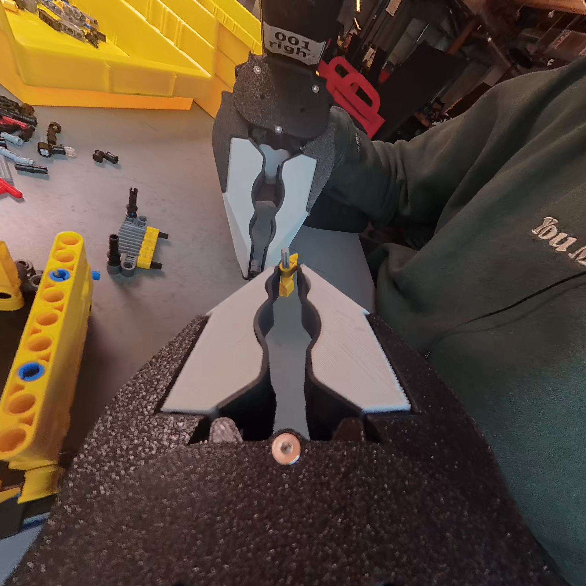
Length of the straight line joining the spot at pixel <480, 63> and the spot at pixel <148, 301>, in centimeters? 679.4
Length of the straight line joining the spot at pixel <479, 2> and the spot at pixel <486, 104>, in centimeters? 657.1
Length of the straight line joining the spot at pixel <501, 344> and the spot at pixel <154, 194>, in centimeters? 30.8
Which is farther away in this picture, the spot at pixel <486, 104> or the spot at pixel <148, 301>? spot at pixel <486, 104>
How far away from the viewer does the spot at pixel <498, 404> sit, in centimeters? 16.6
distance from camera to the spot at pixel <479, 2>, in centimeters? 404.9
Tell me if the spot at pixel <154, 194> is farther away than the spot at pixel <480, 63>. no
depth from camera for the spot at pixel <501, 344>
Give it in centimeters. 17.8
